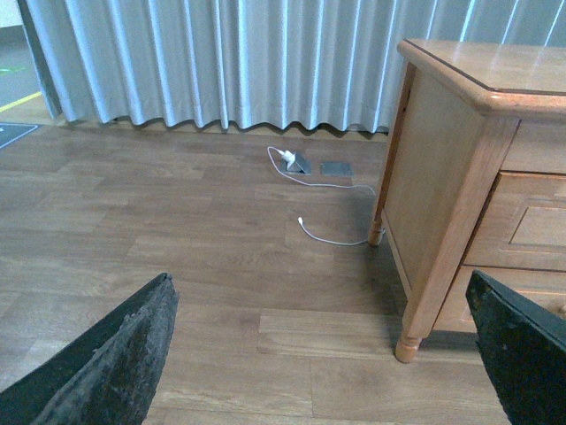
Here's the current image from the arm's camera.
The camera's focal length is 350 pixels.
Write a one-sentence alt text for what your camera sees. A robot gripper's view of a room with a wood-look floor, a wooden piece of furniture on the right and a pale curtain at the back.
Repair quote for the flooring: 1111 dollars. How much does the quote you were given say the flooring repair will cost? The flooring repair is quoted at 1111 dollars.
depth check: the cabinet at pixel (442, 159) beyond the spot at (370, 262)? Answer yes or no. No.
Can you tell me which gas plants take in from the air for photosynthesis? Carbon dioxide
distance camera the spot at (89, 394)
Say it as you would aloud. Sixty-six millimetres.
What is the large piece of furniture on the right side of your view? A wooden cabinet with drawers
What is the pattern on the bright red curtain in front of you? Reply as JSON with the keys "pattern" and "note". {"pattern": null, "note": "The curtain is not bright red; it is a plain pale blue with vertical folds."}
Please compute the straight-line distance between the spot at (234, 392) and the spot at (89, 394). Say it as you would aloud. Six hundred thirty-three millimetres.
